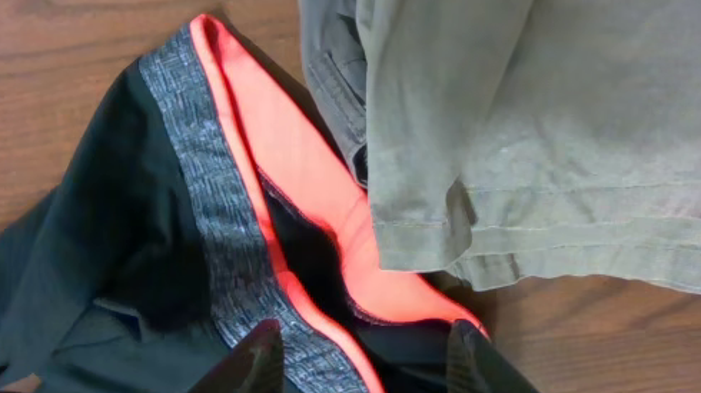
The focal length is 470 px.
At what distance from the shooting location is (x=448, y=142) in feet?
0.61

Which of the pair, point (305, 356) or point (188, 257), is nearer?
point (305, 356)

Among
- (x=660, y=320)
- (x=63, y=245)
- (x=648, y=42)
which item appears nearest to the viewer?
(x=648, y=42)

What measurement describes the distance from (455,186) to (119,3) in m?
0.24

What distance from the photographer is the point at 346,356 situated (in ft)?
0.82

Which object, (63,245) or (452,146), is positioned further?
(63,245)

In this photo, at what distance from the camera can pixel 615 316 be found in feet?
0.82

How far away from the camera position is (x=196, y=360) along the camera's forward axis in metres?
0.27

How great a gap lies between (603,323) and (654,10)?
16.3cm

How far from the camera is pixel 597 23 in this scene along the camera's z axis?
0.18 metres

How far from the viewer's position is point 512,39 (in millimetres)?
180

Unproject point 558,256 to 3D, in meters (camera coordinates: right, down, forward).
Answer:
(0.100, 0.029, 0.220)

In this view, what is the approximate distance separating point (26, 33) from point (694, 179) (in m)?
0.39

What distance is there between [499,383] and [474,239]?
0.14 m

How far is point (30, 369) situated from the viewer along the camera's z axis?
292 mm

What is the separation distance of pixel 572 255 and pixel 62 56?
1.068 ft

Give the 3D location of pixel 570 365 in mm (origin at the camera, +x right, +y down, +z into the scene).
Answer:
(122, 94, 254)

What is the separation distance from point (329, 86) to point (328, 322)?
125mm

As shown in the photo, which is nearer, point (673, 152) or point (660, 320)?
point (673, 152)

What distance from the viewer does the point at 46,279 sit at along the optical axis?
269mm

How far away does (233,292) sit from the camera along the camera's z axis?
266 mm

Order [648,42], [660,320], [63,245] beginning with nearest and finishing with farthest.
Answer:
[648,42] → [660,320] → [63,245]

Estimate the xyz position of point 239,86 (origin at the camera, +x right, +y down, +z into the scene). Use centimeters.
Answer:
(-6.4, -6.4, 27.1)
